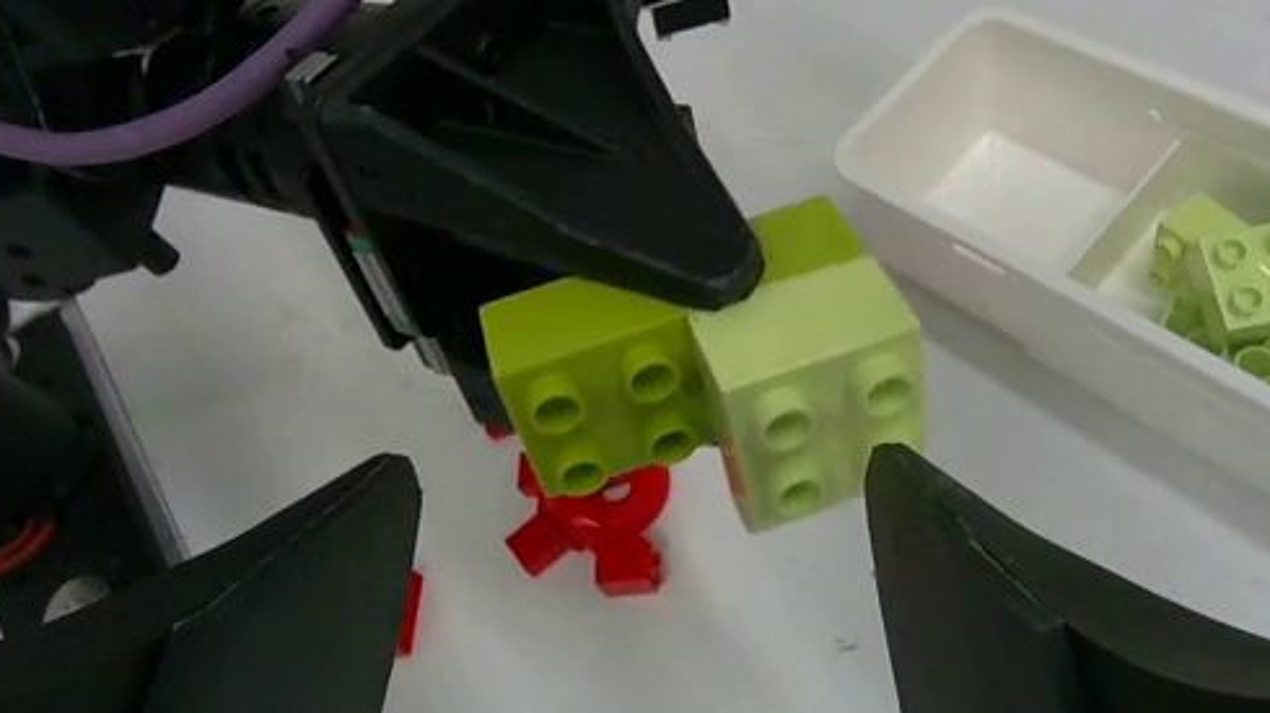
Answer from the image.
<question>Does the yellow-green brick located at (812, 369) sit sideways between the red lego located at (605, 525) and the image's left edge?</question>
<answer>no</answer>
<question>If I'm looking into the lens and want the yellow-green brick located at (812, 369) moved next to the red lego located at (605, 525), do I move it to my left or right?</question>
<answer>right</answer>
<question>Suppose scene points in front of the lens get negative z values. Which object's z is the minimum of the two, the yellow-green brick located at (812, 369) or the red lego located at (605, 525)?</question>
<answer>the red lego</answer>
